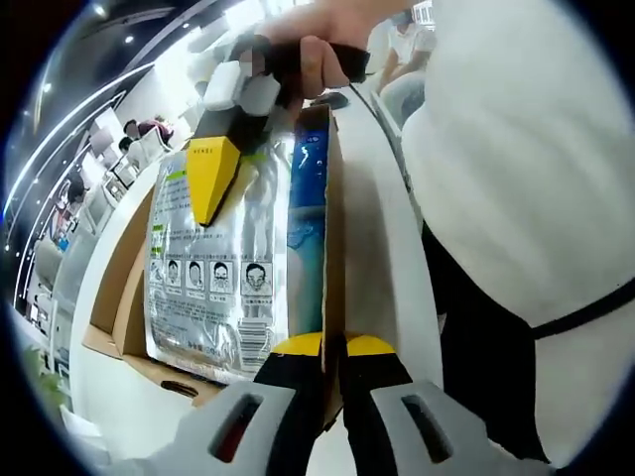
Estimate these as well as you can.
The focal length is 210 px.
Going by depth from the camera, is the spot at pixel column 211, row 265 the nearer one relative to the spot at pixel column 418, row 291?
yes

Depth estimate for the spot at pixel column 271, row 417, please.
4.3 centimetres

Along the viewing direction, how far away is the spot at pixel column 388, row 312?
16.0 centimetres

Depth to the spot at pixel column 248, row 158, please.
10.5 centimetres

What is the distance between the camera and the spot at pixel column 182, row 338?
9.5 centimetres

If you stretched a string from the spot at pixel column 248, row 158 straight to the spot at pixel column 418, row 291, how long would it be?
16.1 centimetres

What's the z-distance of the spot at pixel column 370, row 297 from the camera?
17.1 centimetres

